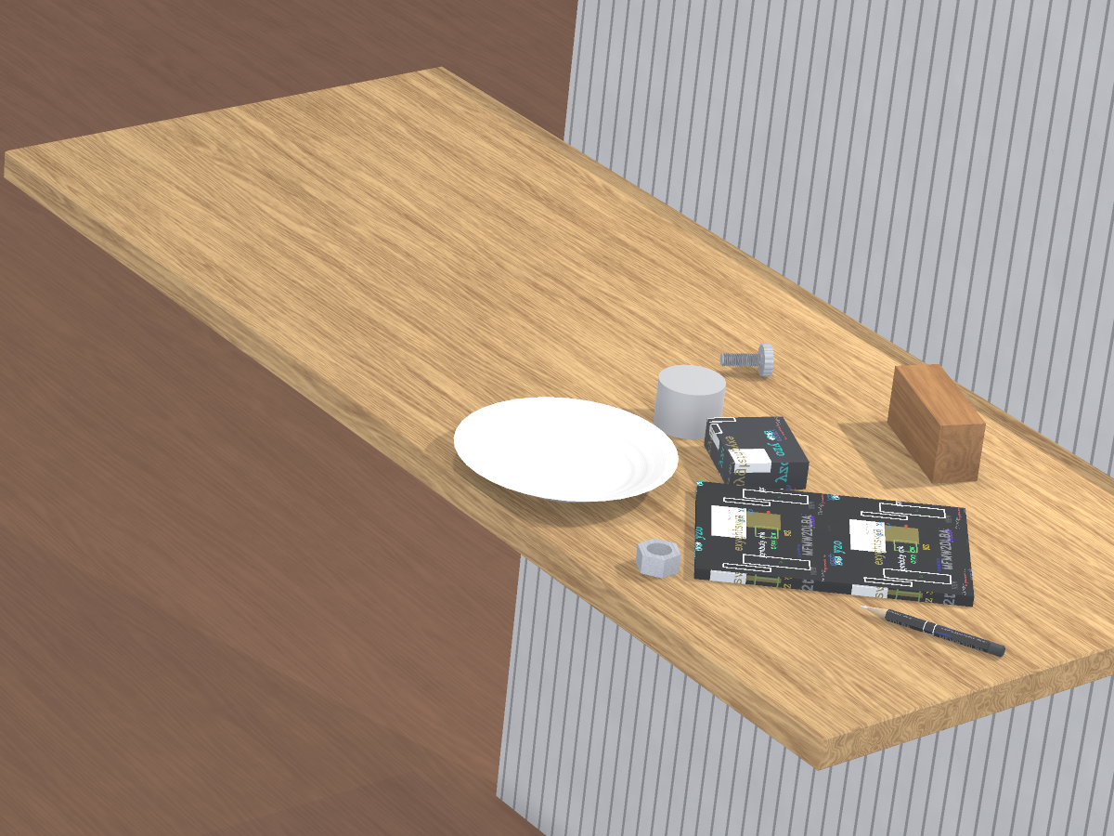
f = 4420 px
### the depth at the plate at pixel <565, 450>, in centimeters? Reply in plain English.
The camera is separated from the plate at pixel <565, 450> by 374 centimeters.

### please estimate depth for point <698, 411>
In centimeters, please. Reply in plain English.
The distance from the camera to point <698, 411> is 378 centimeters.

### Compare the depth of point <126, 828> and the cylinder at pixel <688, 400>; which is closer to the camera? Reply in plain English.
Weighing point <126, 828> against the cylinder at pixel <688, 400> for camera distance, the nearer is the cylinder at pixel <688, 400>.

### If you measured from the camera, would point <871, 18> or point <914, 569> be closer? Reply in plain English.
Of point <871, 18> and point <914, 569>, the lower depth value goes to point <914, 569>.

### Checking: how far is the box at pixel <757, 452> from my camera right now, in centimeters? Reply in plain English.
The camera's distance to the box at pixel <757, 452> comes out to 372 centimeters.

